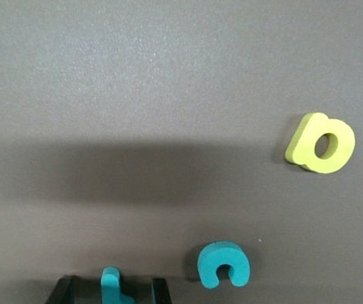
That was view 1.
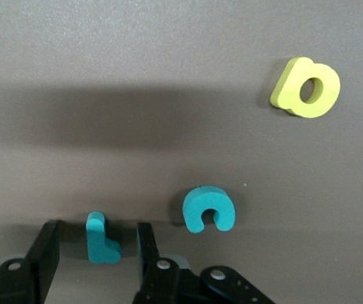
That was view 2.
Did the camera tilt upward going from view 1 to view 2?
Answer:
No.
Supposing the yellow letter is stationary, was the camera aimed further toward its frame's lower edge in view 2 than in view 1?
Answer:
Yes.
